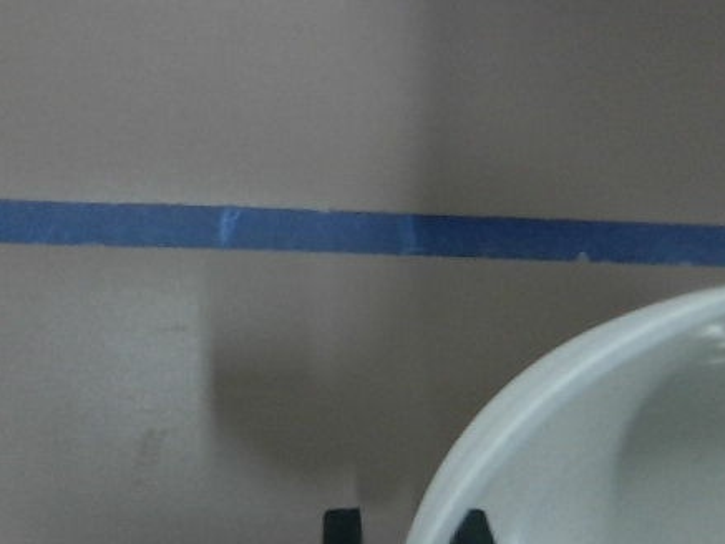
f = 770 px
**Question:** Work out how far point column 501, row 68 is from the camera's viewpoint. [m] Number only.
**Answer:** 0.178

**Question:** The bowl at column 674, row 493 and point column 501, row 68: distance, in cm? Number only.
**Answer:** 10.8

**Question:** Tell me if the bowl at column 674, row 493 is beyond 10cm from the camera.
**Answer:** yes

